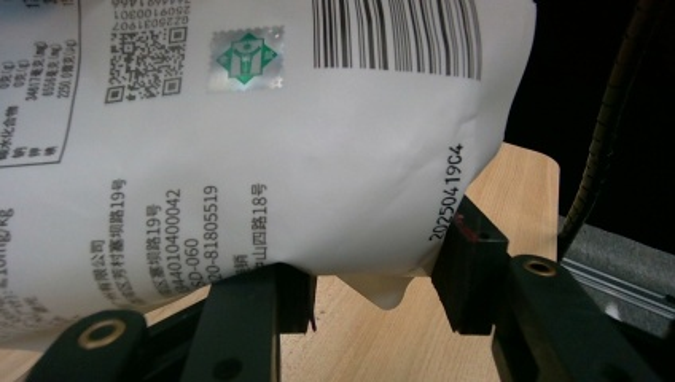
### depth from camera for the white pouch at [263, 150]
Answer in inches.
2

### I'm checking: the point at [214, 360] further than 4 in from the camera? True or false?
False.

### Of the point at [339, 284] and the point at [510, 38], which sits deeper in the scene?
point at [339, 284]

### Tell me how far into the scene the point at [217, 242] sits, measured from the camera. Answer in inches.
2

